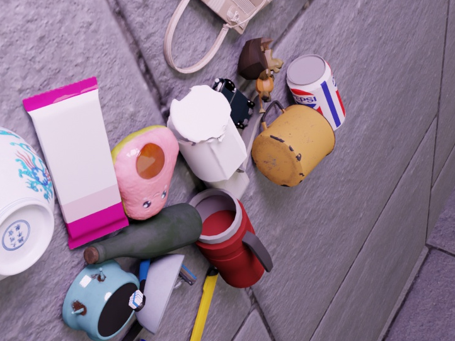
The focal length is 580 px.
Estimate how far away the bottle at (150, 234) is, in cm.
69.0
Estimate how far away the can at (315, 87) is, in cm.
93.8
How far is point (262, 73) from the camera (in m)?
0.742
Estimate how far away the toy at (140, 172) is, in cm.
65.1
